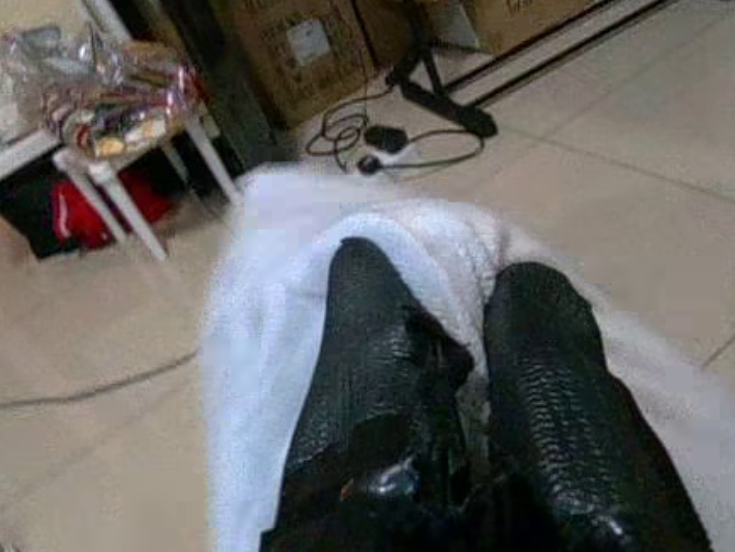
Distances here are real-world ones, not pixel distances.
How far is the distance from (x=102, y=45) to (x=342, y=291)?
4.171 ft

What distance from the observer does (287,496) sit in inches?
2.55

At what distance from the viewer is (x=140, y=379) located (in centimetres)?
112.9

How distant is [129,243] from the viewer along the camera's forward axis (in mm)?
1498

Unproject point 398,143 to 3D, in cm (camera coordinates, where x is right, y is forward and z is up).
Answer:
(5.8, 128.4, 24.9)

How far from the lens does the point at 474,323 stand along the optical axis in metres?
0.078

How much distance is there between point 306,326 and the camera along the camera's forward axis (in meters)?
0.104

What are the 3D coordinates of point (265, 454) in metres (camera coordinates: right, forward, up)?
(-0.014, 0.101, -0.025)

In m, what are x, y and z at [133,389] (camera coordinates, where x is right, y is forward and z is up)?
(-0.367, 1.118, -0.176)

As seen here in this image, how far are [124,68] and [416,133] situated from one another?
0.564 metres

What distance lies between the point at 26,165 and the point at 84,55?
0.438m

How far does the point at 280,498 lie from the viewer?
65mm

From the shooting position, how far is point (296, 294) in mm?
106

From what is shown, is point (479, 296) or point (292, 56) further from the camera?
point (292, 56)

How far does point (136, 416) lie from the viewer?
1.066m

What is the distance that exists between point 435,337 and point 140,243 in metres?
1.489

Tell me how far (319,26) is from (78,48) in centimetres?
57.9

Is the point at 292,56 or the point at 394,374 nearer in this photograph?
the point at 394,374

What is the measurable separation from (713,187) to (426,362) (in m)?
1.018

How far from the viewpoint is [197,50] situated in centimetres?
122.8
